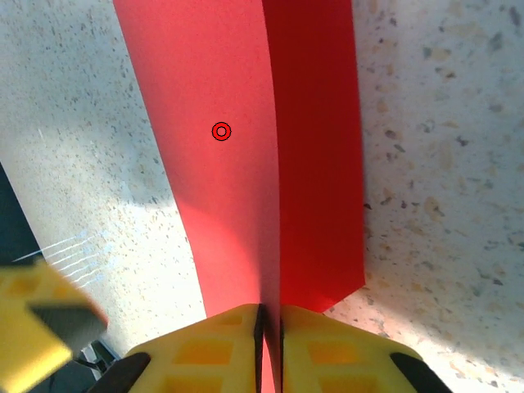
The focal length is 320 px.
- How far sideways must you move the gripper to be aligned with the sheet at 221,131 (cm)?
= left: 1.4
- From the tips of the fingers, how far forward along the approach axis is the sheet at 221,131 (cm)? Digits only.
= 2.6
